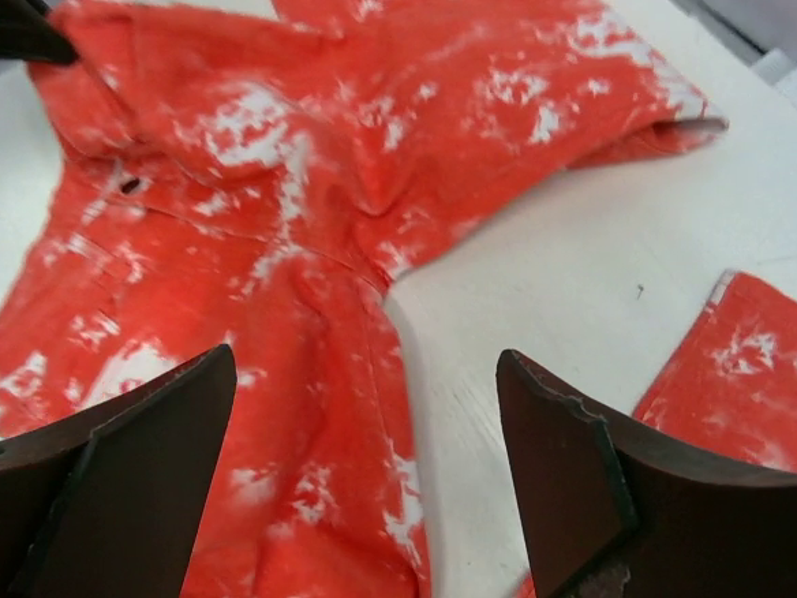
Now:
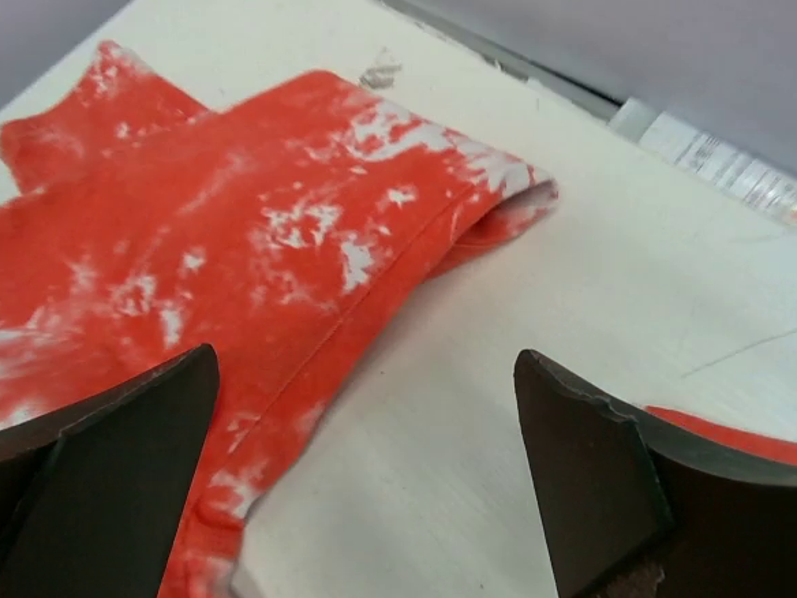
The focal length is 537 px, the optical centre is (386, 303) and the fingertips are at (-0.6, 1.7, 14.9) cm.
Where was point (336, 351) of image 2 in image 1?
[505, 184]
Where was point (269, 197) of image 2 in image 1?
[497, 59]
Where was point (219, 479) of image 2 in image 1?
[385, 247]
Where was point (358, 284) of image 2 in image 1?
[541, 140]
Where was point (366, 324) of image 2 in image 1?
[535, 171]
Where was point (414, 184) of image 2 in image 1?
[610, 82]
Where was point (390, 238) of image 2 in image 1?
[578, 115]
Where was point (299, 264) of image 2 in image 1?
[503, 112]
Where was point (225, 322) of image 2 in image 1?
[435, 135]
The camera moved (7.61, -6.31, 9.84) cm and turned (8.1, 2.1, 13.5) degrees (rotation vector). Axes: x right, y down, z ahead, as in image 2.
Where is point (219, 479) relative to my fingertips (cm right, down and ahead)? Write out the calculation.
Match in image 1: (385, 247)
Lens distortion: small
Without the rotation = (385, 247) rotated by (-8.1, -2.1, -13.5) degrees = (361, 327)
Parallax in y = 327 - 479 = -152 px
Pixels from centre = 327 - 303 = 24 px
Depth = (focal length * move down - pixels from centre * move ahead) / parallax = (537 * (-6.31) - 24 * 9.84) / (-152) = (-3388.47 - 236.16) / (-152) = -3624.63 / (-152) = 23.8 cm
Right of the camera = (x - centre x) * depth / focal length = (219 - 386) * 23.8 / 537 = -7.4 cm
Down from the camera = (y - centre y) * depth / focal length = (479 - 303) * 23.8 / 537 = 7.8 cm
From the fingertips = (right, down, depth) - fingertips = (-7.4, 7.8, 23.8) - (-0.6, 1.7, 14.9) = (-6.8, 6.1, 8.9) cm
Between the fingers? no
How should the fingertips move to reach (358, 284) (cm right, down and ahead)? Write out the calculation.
Match in image 1: (541, 140)
Lens distortion: small
Without the rotation = (541, 140) rotated by (-8.1, -2.1, -13.5) degrees = (483, 193)
Parallax in x = 483 - 358 = 125 px
Pixels from centre = 483 - 386 = 97 px
Depth = (focal length * move right - pixels from centre * move ahead) / parallax = (537 * 7.61 - 97 * 9.84) / 125 = (4086.57 - 954.48) / 125 = 3132.09 / 125 = 25.1 cm
Right of the camera = (x - centre x) * depth / focal length = (358 - 386) * 25.1 / 537 = -1.3 cm
Down from the camera = (y - centre y) * depth / focal length = (284 - 303) * 25.1 / 537 = -0.9 cm
From the fingertips = (right, down, depth) - fingertips = (-1.3, -0.9, 25.1) - (-0.6, 1.7, 14.9) = (-0.7, -2.6, 10.2) cm
Between the fingers? no
